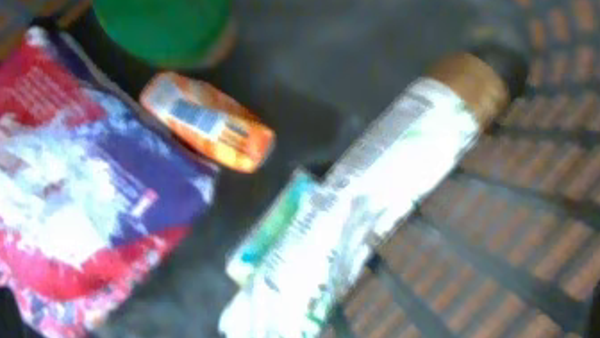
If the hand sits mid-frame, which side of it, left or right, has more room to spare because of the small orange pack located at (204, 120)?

Right

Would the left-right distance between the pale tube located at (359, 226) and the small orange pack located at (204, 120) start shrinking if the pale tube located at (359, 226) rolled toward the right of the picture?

No

